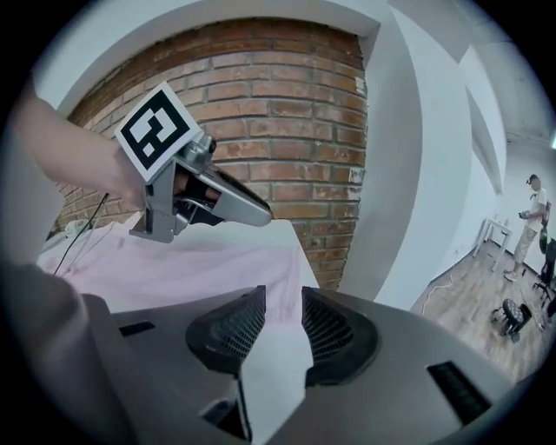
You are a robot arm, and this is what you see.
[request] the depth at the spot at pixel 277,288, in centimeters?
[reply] 21.4 cm
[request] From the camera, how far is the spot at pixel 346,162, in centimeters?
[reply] 35.2 cm
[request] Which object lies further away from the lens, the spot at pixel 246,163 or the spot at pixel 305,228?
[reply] the spot at pixel 305,228
